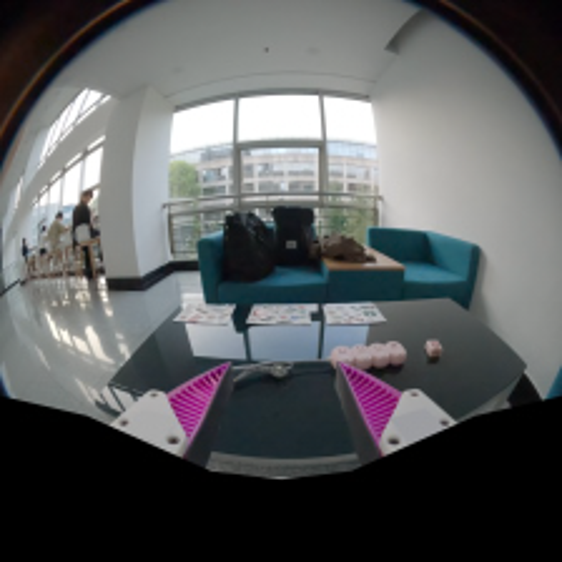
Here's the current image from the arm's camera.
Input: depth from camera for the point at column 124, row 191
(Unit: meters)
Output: Roughly 2.129m.
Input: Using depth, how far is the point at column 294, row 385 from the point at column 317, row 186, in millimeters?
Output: About 3135mm, straight-line.
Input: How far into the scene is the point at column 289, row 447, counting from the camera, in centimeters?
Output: The point at column 289, row 447 sits about 28.2cm away.
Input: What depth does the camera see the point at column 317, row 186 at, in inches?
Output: It's roughly 120.7in from the lens.
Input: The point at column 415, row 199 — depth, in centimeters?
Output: I'd estimate 193.4cm.
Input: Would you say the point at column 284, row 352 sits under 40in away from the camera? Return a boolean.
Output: True
